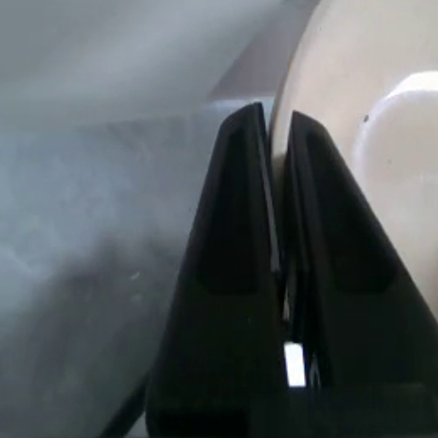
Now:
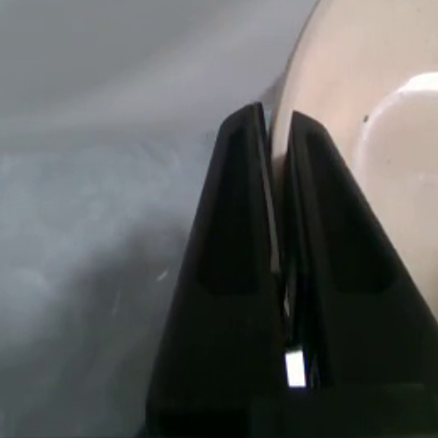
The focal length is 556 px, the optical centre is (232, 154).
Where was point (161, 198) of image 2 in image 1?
[133, 183]
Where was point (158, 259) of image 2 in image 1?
[128, 241]
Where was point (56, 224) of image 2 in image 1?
[31, 204]
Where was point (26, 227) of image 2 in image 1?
[1, 207]
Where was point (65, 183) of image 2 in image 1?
[40, 166]
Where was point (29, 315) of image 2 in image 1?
[2, 292]
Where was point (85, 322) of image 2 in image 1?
[56, 299]
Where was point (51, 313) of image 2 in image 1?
[23, 290]
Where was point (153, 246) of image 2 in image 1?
[124, 228]
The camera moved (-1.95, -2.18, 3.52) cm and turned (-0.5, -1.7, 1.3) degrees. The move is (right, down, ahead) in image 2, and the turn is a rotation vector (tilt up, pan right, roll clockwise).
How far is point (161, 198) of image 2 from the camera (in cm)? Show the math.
In image 1: (133, 183)
Lens distortion: small
With the camera's turn undone = (133, 183) rotated by (0.5, 1.7, -1.3) degrees = (151, 180)
Shift in y = 180 − 198 = -18 px
Pixels from centre = 180 − 154 = 26 px
Depth = (focal length × move down − pixels from centre × move ahead) ÷ shift = (556 × (-2.18) − 26 × 3.52) ÷ (-18) = (-1212.08 − 91.52) ÷ (-18) = -1303.6 ÷ (-18) = 72.4 cm
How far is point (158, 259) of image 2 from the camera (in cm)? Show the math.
In image 1: (128, 241)
Lens distortion: small
With the camera's turn undone = (128, 241) rotated by (0.5, 1.7, -1.3) degrees = (147, 238)
Shift in y = 238 − 259 = -21 px
Pixels from centre = 238 − 154 = 84 px
Depth = (focal length × move down − pixels from centre × move ahead) ÷ shift = (556 × (-2.18) − 84 × 3.52) ÷ (-21) = (-1212.08 − 295.68) ÷ (-21) = -1507.76 ÷ (-21) = 71.8 cm
